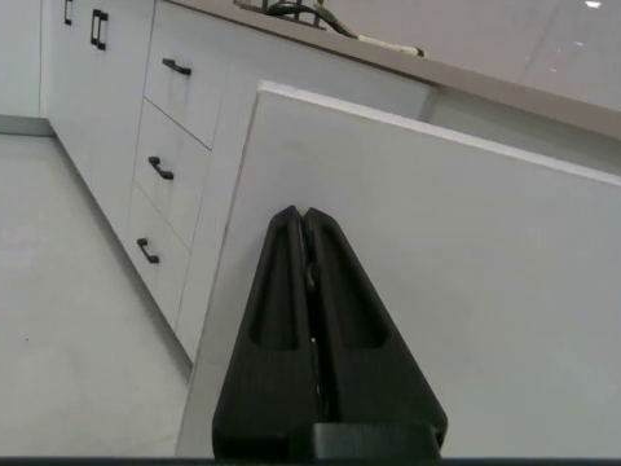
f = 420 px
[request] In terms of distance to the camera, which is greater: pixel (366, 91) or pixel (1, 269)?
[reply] pixel (1, 269)
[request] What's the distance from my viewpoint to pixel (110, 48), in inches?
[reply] 45.9
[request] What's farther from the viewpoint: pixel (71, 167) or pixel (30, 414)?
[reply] pixel (71, 167)
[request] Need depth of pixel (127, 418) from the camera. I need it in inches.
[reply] 32.0
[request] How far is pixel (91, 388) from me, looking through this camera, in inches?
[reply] 33.4
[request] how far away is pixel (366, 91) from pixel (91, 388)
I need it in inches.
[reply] 31.6
